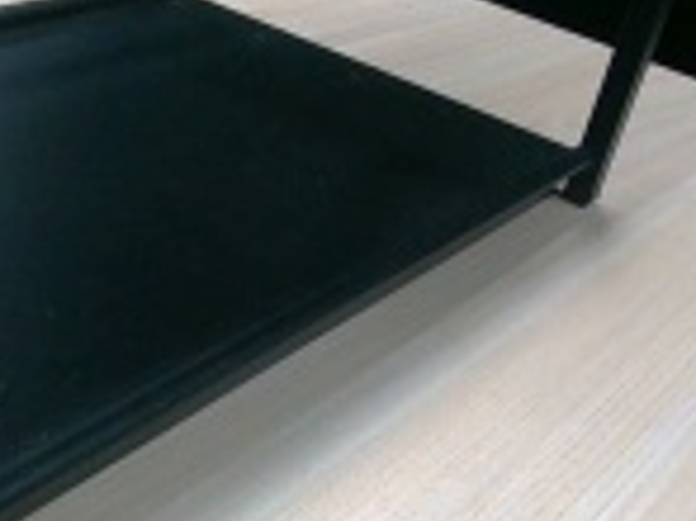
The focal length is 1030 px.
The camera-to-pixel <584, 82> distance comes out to 46.8 cm.
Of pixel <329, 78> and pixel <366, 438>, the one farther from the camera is pixel <329, 78>.
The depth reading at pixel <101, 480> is 18.7 cm.
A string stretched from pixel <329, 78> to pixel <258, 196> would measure 10.6 cm.
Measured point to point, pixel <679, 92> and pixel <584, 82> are 4.6 cm apart.
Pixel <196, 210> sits 26.7 cm from the camera.
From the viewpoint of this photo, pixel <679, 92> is 47.8 cm away.
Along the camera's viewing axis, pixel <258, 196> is 28.1 cm out.
